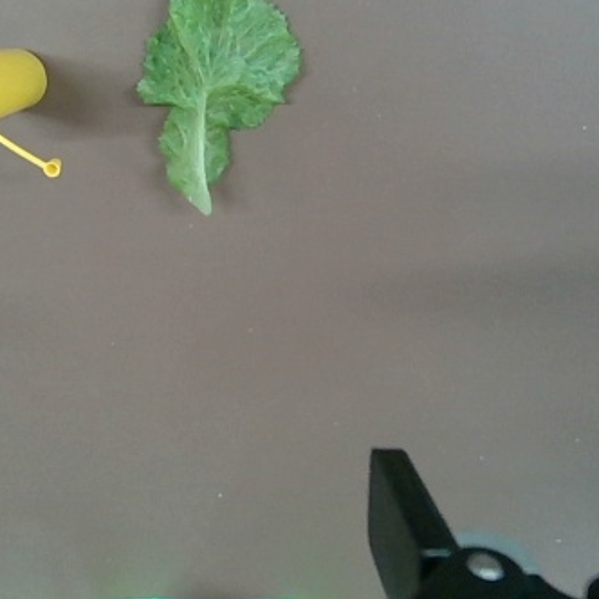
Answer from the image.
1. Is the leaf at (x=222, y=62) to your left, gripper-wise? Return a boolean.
False
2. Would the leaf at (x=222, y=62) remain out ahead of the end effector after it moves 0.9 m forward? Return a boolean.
False
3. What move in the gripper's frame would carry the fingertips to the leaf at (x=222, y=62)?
Right 0.018 m, up 0.129 m, forward 0.379 m
